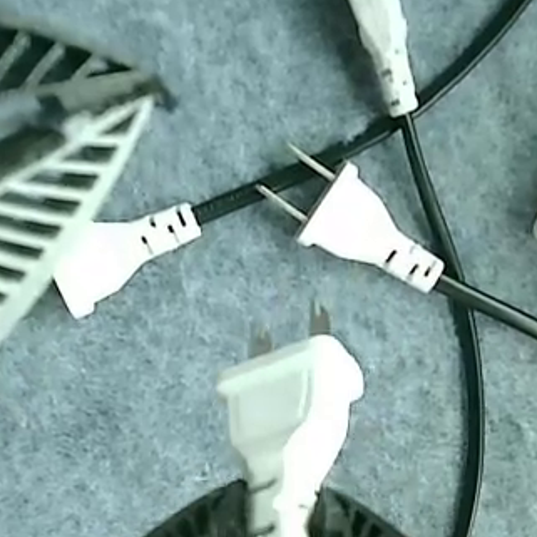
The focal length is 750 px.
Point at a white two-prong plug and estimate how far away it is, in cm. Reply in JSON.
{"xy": [350, 225], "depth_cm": 19.3}
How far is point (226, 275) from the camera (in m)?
0.20
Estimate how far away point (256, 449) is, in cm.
11.6
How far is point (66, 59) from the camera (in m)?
0.10
